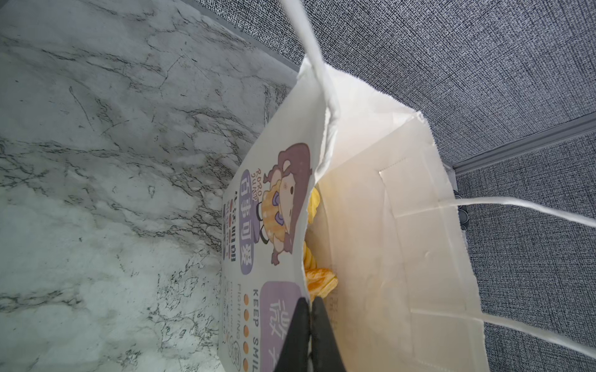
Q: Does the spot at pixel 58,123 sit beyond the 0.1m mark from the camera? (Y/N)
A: Y.
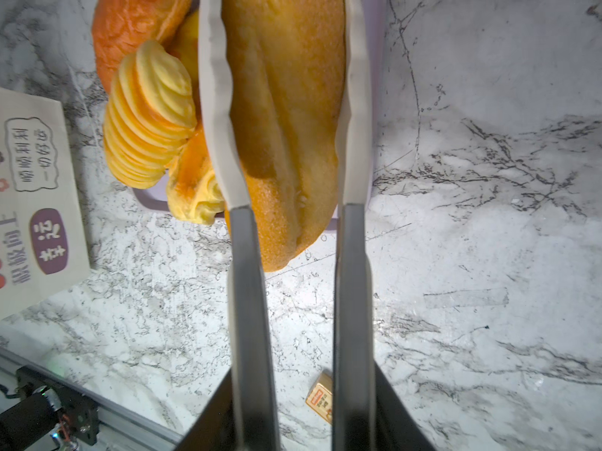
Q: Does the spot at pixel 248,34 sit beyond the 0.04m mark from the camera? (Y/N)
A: Y.
